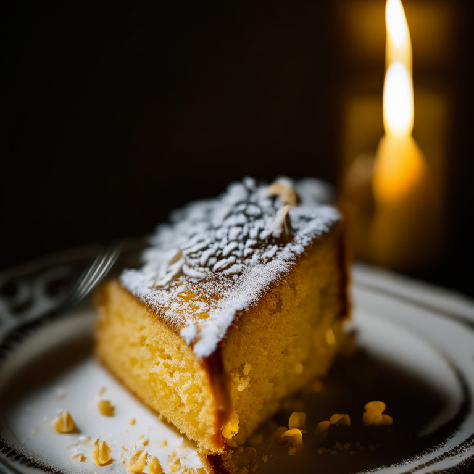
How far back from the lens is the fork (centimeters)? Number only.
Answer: 31.3
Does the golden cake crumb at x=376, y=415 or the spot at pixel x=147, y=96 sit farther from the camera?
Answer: spot at pixel x=147, y=96
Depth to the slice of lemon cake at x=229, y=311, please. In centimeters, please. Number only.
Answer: 23.9
